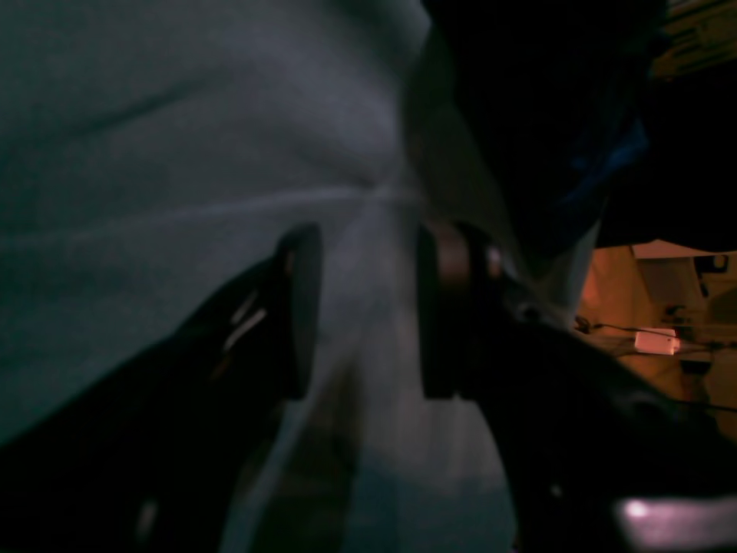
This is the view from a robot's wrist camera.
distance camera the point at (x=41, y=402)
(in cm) Approx. 8.2 cm.
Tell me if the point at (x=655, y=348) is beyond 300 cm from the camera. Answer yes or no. No.
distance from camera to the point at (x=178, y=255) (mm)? Approx. 100 mm.
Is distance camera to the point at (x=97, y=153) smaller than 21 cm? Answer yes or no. Yes.
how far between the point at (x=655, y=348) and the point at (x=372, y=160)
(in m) Approx. 2.168 m.
